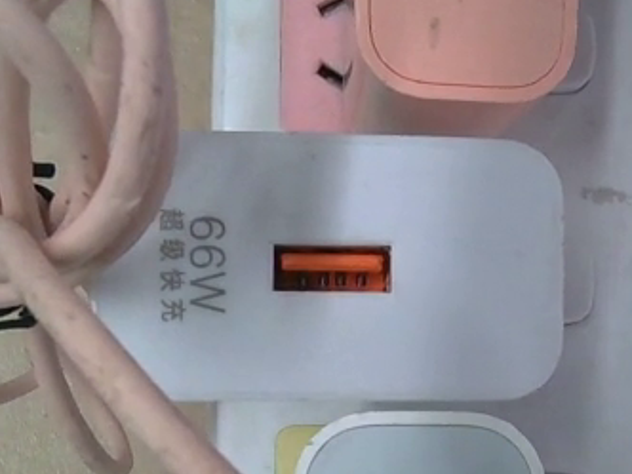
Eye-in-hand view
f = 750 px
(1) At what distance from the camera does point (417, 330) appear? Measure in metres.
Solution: 0.081
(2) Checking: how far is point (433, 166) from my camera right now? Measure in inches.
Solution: 3.3
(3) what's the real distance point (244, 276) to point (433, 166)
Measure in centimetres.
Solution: 2.4
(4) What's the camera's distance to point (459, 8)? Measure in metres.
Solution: 0.092
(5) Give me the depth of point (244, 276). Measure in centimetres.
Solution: 8.2
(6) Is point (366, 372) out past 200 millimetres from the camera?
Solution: No.
